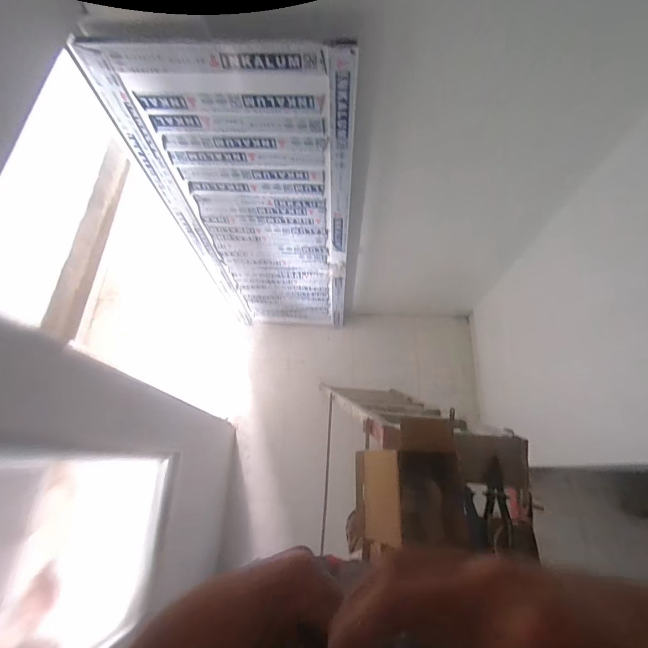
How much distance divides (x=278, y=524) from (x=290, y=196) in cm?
187.2

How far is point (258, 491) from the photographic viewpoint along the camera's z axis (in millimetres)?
2234

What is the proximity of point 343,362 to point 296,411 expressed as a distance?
20.62 inches

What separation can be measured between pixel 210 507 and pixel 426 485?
1701 mm

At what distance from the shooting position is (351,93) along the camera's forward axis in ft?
3.49

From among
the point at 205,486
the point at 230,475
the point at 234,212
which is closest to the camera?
the point at 234,212

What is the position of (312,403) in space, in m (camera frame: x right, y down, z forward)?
(-0.085, 0.569, 2.548)

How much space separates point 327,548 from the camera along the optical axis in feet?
4.62

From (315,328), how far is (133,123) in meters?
1.80

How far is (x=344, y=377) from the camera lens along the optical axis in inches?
107.05

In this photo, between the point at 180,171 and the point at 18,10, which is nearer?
the point at 18,10

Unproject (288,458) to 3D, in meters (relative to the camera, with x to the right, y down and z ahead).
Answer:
(-0.233, 0.888, 2.370)

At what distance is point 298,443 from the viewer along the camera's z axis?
2.42 meters

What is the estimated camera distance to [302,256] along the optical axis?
190.5 cm

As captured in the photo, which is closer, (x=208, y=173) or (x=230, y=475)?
(x=208, y=173)

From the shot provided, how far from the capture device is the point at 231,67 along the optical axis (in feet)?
3.35

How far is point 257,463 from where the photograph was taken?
234.2 cm

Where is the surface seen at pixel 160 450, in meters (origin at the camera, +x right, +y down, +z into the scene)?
(-0.700, 0.544, 1.533)

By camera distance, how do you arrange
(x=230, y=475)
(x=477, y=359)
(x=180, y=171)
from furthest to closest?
1. (x=477, y=359)
2. (x=230, y=475)
3. (x=180, y=171)

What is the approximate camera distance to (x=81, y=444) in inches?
45.19

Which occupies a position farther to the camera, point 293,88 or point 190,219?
point 190,219

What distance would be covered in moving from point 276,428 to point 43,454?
1.59 metres

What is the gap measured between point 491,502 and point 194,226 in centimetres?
162.3
